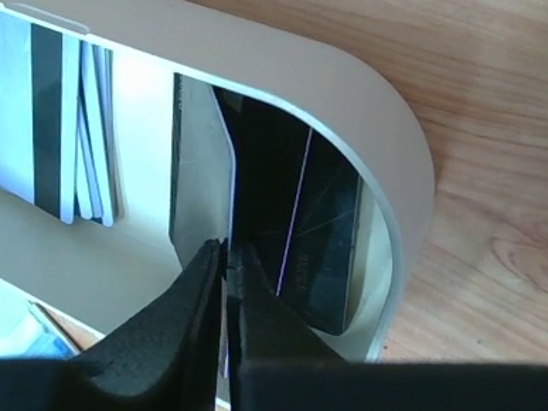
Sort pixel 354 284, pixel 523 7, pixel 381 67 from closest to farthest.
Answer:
pixel 523 7, pixel 381 67, pixel 354 284

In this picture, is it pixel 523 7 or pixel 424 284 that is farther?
pixel 424 284

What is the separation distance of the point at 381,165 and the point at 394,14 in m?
0.04

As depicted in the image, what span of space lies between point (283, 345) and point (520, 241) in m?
0.10

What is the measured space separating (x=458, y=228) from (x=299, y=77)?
68 mm

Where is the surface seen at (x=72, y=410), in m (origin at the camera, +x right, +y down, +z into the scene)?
(-0.012, 0.012, 0.036)

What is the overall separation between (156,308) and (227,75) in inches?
1.99

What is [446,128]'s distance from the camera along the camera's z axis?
155mm

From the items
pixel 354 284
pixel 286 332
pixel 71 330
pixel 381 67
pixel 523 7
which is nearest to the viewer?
pixel 286 332

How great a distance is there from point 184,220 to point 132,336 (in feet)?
0.38

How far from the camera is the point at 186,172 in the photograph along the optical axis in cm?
19.0

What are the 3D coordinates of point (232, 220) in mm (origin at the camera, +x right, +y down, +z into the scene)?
(-12, 4, 181)

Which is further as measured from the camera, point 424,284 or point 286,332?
point 424,284

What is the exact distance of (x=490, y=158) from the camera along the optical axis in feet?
0.50

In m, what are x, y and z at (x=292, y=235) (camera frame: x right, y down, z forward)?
(0.005, 0.009, 0.176)

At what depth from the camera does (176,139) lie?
18.8 centimetres

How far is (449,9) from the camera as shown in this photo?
0.14 meters

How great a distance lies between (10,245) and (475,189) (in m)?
0.16

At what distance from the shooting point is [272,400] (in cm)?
3.3

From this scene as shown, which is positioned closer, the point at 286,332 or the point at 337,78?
the point at 286,332

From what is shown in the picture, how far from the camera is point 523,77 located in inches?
5.52

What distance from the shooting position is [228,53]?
0.13m

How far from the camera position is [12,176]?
0.22 meters
